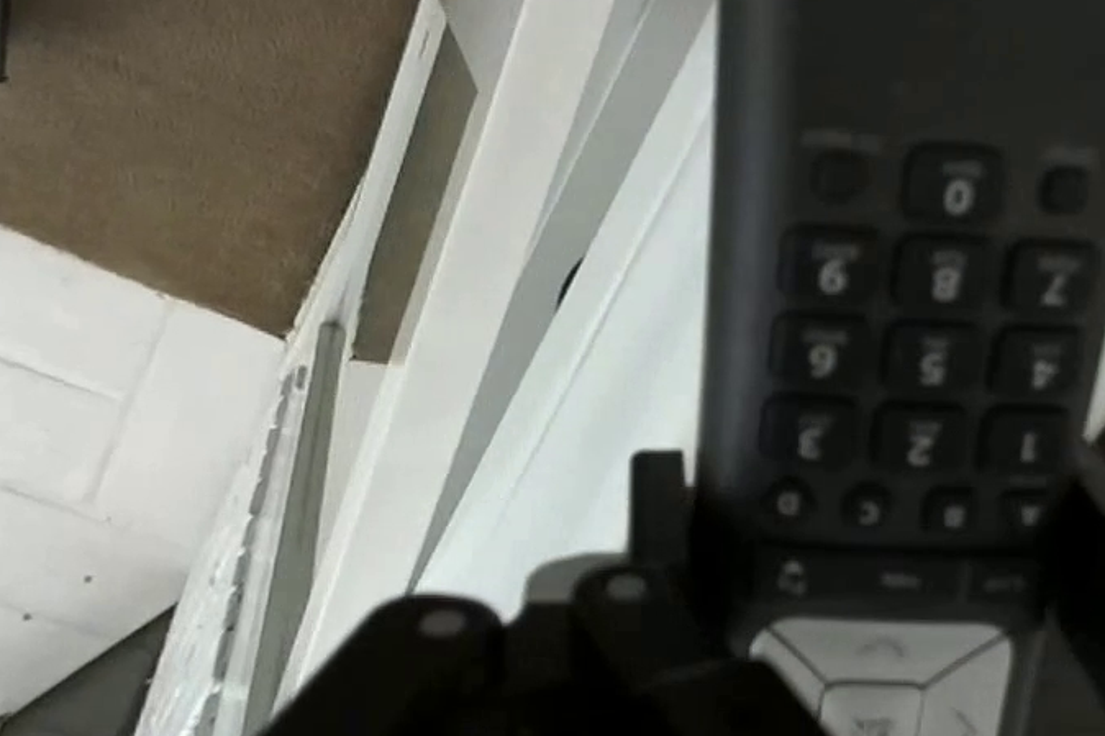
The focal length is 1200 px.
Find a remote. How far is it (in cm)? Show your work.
Position in the image: (936, 82)
Edge pixels: (705, 348), (1092, 380)
Span in the image = √((1092 − 705)² + (380 − 348)²) = 388 px
Real span ≈ 4.5 cm
Distance from the camera = focal length × real span ÷ span in the image = 1200 × 4.5 ÷ 388 = 13.9 cm
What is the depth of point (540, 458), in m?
0.38
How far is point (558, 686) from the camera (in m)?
0.12
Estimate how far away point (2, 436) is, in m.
1.50
